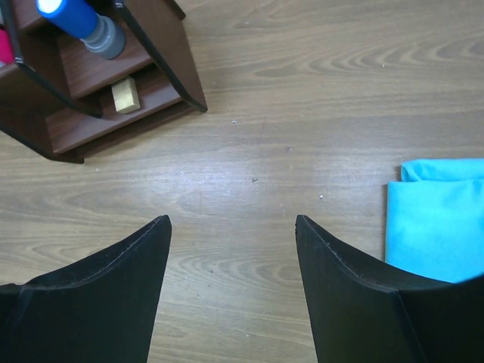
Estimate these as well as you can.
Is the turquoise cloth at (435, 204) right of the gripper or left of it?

Right

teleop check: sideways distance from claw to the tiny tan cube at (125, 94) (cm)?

Left by 11.3 centimetres

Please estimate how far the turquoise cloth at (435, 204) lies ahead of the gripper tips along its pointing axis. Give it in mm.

61 millimetres

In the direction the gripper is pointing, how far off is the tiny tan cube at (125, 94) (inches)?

7.1 inches

